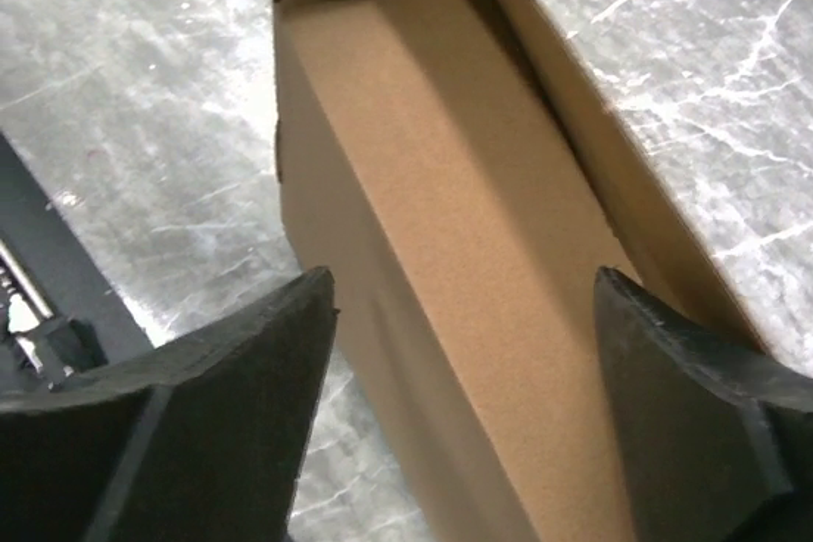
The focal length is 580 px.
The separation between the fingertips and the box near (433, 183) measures 2.6 cm.
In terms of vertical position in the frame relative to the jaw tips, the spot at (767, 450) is further down.
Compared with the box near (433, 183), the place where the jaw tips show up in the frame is lower.
